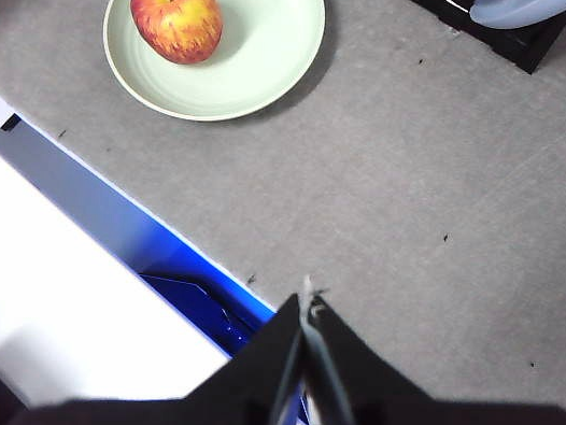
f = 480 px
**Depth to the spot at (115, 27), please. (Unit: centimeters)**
Looks like 44.6 centimeters.

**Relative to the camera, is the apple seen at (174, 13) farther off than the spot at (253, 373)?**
yes

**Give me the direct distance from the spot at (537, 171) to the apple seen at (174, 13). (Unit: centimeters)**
About 32.5 centimeters.

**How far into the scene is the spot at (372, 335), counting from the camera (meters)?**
I'd say 0.377 meters.

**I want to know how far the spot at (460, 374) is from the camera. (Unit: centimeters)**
Looks like 36.3 centimeters.

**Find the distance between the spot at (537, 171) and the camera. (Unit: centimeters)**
About 40.0 centimeters from the camera.

